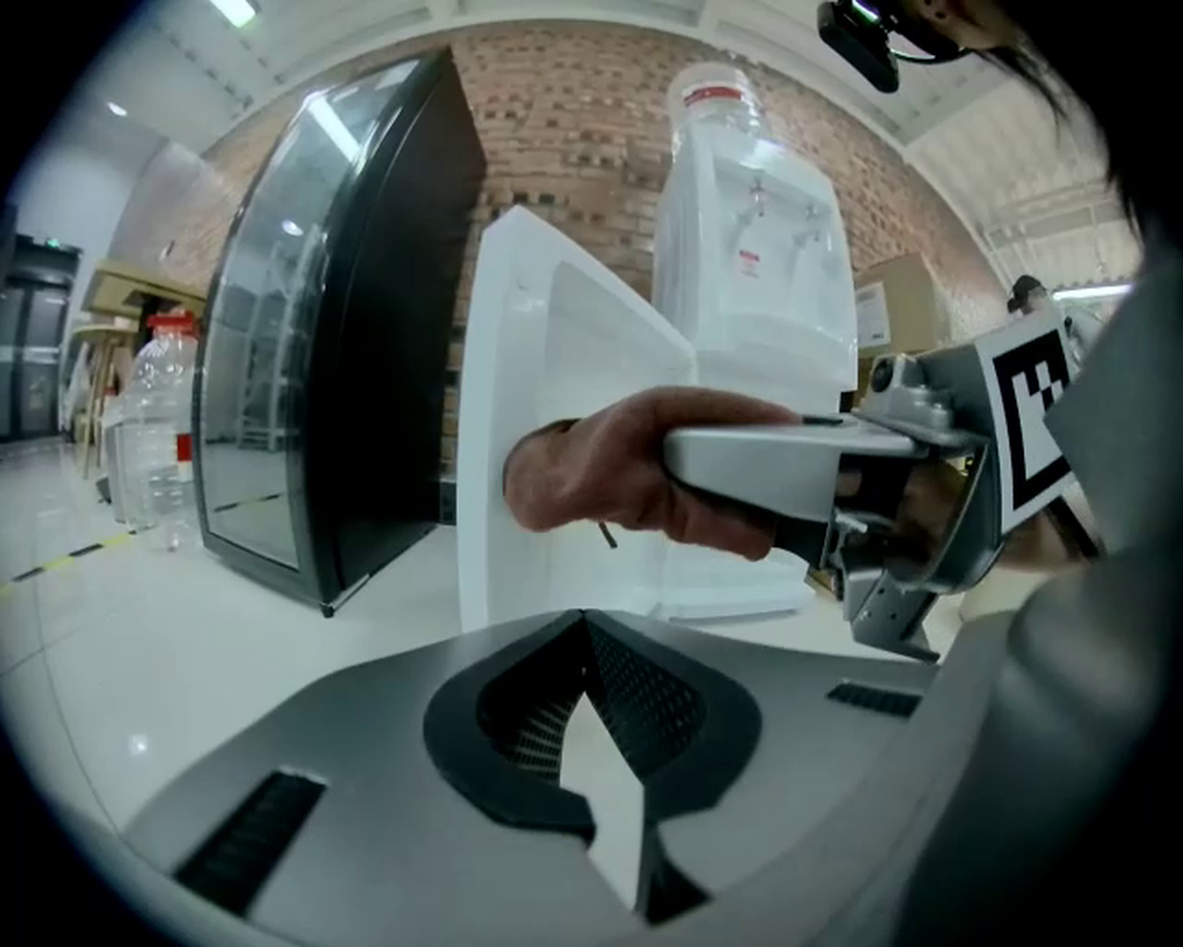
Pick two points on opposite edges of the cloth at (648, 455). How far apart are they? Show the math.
True span: about 7.0 cm
Opposite edges: (639, 530), (657, 389)
Span in the image = sqrt((657 - 639)^2 + (530 - 389)^2) = 142 px
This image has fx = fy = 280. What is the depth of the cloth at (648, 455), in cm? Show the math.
Depth = focal length * true span / span in the image = 280 * 7.0 / 142 = 13.8 cm
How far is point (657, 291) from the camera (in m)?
0.53
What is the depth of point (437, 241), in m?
0.46
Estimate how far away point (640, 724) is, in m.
0.07
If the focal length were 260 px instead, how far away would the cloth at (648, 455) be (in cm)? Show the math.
Depth = focal length * true span / span in the image = 260 * 7.0 / 142 = 12.8 cm
